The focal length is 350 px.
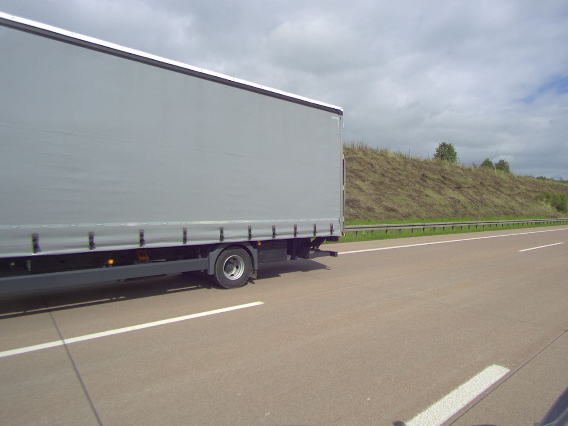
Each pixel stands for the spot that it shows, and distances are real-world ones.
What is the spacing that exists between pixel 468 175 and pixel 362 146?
21.4 metres

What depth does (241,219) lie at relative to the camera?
6.74 m

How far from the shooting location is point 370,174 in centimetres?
3464

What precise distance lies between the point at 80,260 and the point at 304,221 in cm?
426

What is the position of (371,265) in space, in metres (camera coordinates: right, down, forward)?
(2.38, 1.38, 9.48)

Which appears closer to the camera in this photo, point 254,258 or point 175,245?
point 175,245

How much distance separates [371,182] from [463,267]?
23.7 metres

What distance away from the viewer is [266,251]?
7585 millimetres

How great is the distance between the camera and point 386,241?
55.8 feet

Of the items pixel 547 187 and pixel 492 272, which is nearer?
pixel 492 272

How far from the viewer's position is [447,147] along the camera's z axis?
216 ft

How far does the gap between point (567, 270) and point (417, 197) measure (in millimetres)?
26437

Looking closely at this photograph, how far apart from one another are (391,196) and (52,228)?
96.4ft

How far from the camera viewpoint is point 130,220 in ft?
18.0

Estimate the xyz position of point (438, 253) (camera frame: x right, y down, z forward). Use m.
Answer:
(5.34, 1.35, 11.94)

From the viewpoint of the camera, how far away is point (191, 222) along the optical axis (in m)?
6.12

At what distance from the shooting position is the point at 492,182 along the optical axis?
56.3 m

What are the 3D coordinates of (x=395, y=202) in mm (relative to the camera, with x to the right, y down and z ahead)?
(9864, -904, 30634)

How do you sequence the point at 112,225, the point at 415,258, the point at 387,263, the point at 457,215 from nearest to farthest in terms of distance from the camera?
the point at 112,225 → the point at 387,263 → the point at 415,258 → the point at 457,215

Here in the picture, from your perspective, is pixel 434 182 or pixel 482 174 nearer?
pixel 434 182

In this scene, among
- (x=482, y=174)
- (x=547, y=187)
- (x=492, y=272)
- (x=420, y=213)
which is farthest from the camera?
(x=547, y=187)

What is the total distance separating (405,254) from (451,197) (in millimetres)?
30709

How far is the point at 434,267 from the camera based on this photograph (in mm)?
9196
